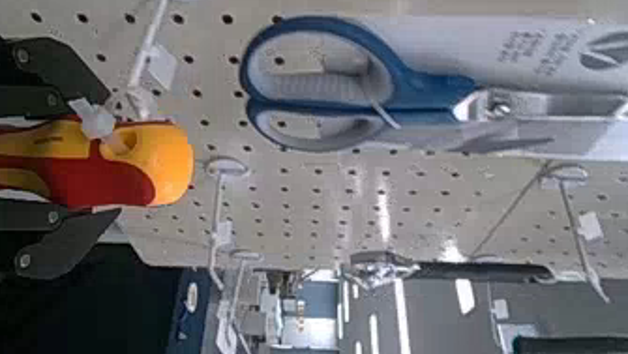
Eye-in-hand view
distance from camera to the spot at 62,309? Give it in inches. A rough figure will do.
58 in
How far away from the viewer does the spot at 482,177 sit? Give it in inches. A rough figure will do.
14 in
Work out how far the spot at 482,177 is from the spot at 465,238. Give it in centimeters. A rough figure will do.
12 cm
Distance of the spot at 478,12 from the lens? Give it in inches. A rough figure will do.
9 in
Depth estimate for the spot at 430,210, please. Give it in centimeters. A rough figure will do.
40 cm
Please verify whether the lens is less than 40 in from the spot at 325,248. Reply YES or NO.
YES
